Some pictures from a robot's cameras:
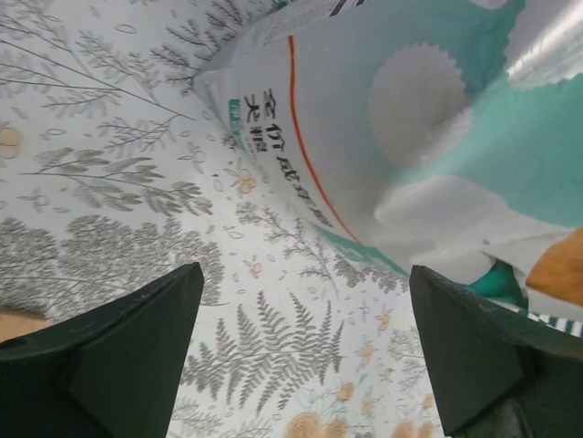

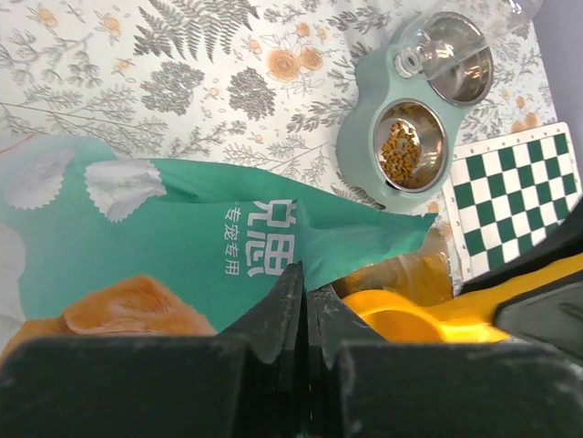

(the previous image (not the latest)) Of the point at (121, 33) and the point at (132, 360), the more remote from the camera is the point at (121, 33).
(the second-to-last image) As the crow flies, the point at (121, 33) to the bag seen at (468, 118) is 216 mm.
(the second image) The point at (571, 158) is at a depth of 694 mm.
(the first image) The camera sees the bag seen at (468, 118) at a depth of 126 mm.
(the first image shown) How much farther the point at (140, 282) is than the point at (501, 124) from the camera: 136 mm.
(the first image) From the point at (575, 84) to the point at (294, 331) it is 272 mm.
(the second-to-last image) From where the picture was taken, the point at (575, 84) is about 107 mm away.
